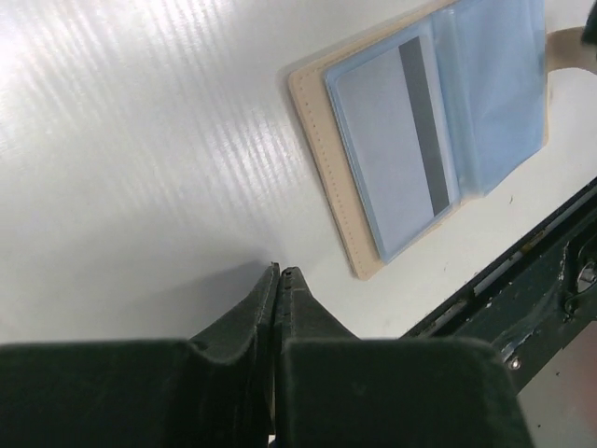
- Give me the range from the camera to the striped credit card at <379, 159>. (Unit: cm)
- around 16.2 centimeters
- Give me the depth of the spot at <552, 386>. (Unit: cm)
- around 35.4 centimeters
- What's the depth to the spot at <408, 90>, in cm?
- around 16.0 centimeters
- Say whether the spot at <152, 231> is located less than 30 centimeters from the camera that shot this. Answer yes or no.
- yes
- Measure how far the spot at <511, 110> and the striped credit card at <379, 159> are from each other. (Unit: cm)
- around 9.6 centimeters
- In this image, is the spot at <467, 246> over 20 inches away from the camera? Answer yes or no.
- no
